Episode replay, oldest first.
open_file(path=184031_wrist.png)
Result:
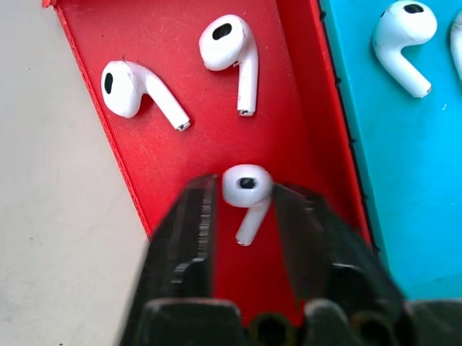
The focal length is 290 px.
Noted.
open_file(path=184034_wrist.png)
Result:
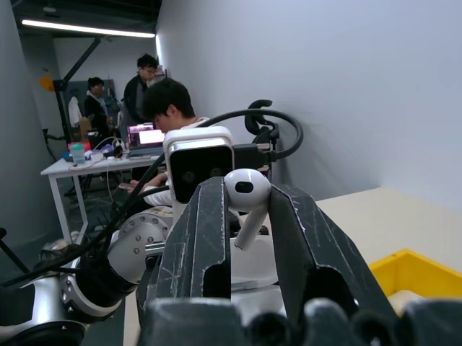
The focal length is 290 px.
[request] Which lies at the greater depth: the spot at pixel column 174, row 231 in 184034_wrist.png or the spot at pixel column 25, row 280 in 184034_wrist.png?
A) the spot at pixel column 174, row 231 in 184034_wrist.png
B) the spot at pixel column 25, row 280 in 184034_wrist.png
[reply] B
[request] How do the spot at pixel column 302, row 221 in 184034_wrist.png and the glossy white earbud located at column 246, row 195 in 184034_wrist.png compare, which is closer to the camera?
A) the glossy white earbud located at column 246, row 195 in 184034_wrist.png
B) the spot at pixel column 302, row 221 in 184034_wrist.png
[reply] B
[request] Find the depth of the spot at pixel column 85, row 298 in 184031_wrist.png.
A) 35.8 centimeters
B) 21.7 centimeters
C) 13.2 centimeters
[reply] C
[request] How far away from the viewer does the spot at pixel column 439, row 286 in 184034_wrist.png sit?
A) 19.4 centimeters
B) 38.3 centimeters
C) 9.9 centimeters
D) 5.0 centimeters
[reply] B
